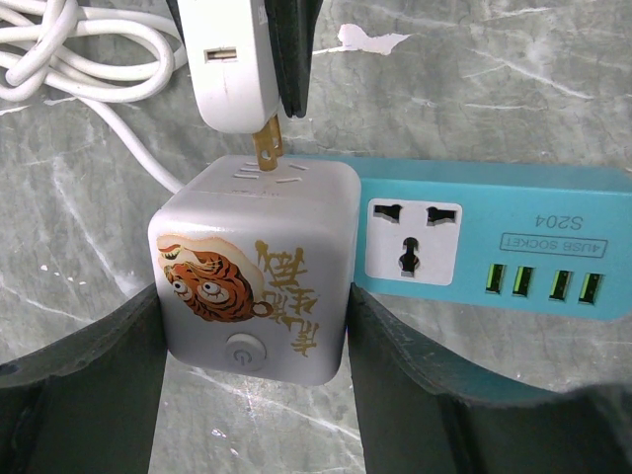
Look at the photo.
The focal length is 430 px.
Which is closer to the camera if you compare the spot at (49, 127) and the spot at (298, 333)?
Answer:
the spot at (298, 333)
does the spot at (286, 215) exceed 27 centimeters in distance from the camera
Return a boolean.
Answer:
false
what's the real distance the spot at (115, 103) to the spot at (298, 333)
Answer:
approx. 19.2 centimeters
How far is the spot at (79, 222) from me, looking through this camera?
Answer:
approx. 24.2 centimeters
What's the camera's distance to the spot at (115, 103)?
Answer:
approx. 23.7 centimeters
dist the spot at (112, 295) to the spot at (49, 127)?
Answer:
approx. 11.1 centimeters
